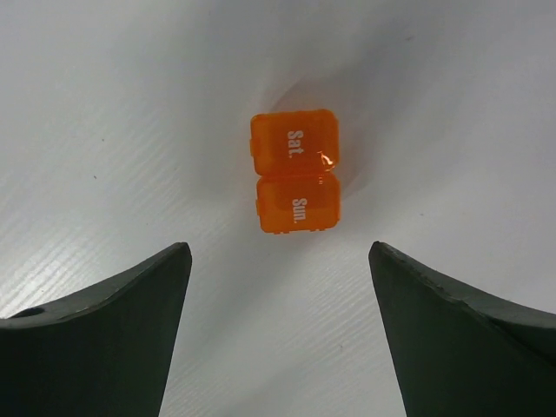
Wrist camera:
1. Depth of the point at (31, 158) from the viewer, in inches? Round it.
7 in
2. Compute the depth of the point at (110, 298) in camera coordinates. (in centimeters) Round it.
9 cm
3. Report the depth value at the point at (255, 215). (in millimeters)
195 mm
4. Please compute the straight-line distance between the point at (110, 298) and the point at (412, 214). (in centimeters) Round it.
16 cm
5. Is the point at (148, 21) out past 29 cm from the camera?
Nope
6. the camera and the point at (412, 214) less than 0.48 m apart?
Yep
